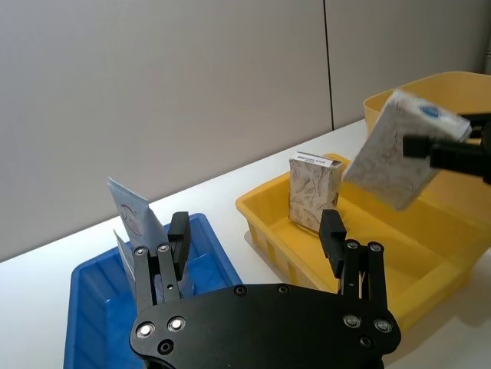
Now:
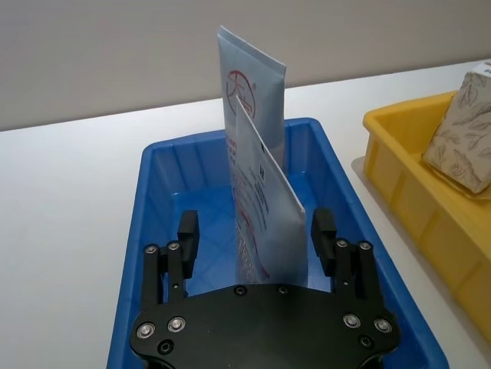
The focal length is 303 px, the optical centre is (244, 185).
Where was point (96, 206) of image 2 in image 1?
[35, 333]
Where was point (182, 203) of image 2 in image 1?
[114, 306]
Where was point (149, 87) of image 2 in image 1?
[72, 215]
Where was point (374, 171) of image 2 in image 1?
[257, 238]
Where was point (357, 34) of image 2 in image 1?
[230, 137]
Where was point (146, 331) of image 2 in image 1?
on the gripper
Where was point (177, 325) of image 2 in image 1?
on the gripper
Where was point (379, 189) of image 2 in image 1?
[264, 250]
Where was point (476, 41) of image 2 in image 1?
[317, 122]
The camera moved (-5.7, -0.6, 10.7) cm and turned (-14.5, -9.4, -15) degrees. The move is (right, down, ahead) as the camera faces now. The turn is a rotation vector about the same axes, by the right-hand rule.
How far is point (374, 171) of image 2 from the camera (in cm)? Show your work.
Same point in image 1: (257, 238)
Lens distortion: small
Without the rotation = (257, 238) rotated by (14.5, 9.4, 15) degrees = (302, 170)
Shift in x = 302 - 374 = -72 px
Pixels from centre = 302 - 244 = 58 px
Depth = (focal length × move right - pixels from centre × move ahead) / shift = (303 × (-5.7) - 58 × 10.7) / (-72) = (-1727.1 - 620.6) / (-72) = -2347.7 / (-72) = 32.6 cm
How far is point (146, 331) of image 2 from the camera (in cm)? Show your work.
Same point in image 1: it moves with the camera, so can't triangulate
Depth by eye ≈ 10.7 cm
